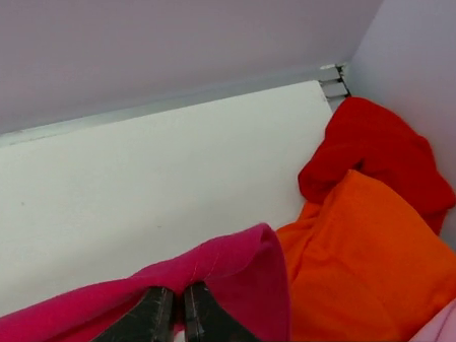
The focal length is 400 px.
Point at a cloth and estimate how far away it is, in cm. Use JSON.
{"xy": [368, 140], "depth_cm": 47.3}
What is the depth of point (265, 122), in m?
0.552
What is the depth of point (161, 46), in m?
0.480
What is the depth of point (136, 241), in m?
0.493
